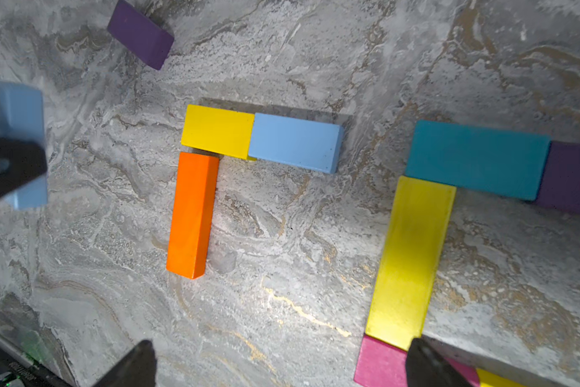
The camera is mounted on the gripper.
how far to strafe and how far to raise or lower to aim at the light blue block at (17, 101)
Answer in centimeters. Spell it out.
Fifteen centimetres left / six centimetres up.
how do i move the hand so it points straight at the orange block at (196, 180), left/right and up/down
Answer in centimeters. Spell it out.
Seven centimetres left / zero centimetres up.
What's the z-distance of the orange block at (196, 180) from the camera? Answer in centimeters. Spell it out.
Twenty-two centimetres.
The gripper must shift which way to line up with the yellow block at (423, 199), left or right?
Right.
